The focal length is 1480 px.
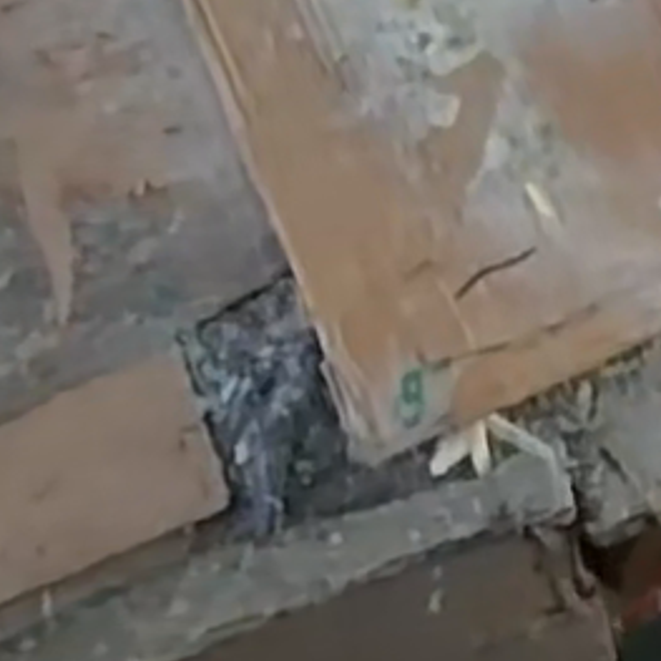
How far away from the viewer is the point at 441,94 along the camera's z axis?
2.309 ft

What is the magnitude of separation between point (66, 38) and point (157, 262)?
12.9cm

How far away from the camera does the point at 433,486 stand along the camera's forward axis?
698 millimetres

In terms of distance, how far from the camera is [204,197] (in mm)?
727

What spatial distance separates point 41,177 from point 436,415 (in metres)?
0.226

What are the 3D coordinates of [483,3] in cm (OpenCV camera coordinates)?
(7.5, -16.0, 71.1)

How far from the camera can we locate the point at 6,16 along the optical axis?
0.757m

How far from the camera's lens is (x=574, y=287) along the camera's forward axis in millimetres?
678

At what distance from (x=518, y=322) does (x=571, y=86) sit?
11.8cm

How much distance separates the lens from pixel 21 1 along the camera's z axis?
758mm

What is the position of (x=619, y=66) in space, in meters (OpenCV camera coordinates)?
(0.138, -0.126, 0.690)

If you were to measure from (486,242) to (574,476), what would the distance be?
0.385ft

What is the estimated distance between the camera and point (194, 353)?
0.710 m

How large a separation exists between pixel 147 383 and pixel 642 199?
246mm

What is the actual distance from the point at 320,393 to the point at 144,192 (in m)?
0.132

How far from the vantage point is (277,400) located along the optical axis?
69.9 cm

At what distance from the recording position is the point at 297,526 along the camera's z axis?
2.290ft

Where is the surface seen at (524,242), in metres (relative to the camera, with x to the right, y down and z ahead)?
(0.090, -0.041, 0.681)
